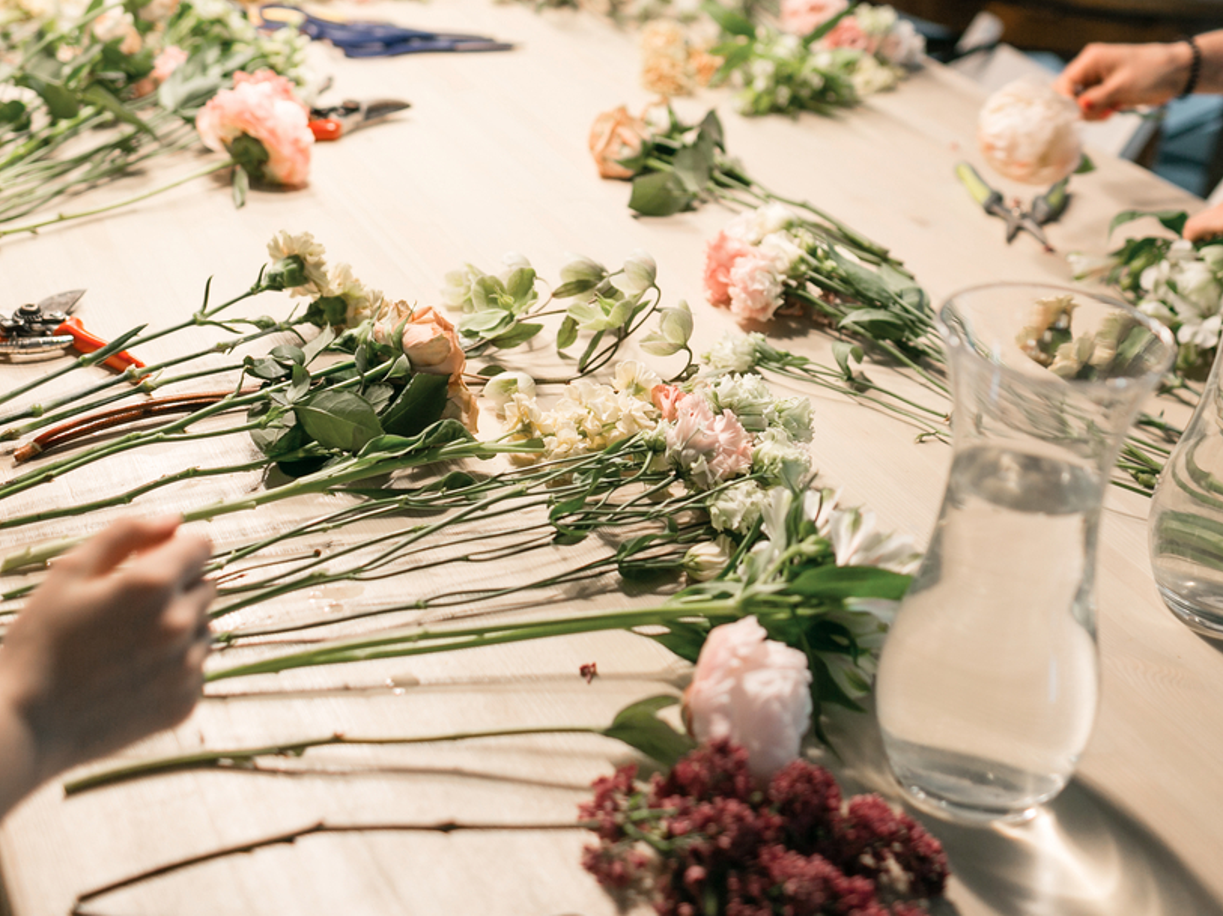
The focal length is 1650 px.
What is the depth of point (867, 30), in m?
1.629
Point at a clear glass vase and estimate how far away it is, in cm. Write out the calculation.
Location: (1016, 548)
Opposite edges: (962, 818), (1067, 289)
Apparent size = √((1067 - 962)² + (818 - 289)²) = 539 px
Physical size ≈ 24.9 cm
Depth = focal length · physical size / apparent size = 1650 · 24.9 / 539 = 76.2 cm
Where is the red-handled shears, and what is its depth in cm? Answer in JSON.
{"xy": [15, 343], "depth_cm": 105.4}
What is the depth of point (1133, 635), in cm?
92.3
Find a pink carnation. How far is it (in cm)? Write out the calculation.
Location: (259, 128)
Opposite edges: (220, 92), (307, 170)
Apparent size = √((307 - 220)² + (170 - 92)²) = 117 px
Physical size ≈ 8.9 cm
Depth = focal length · physical size / apparent size = 1650 · 8.9 / 117 = 125.5 cm
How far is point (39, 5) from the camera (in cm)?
147.2
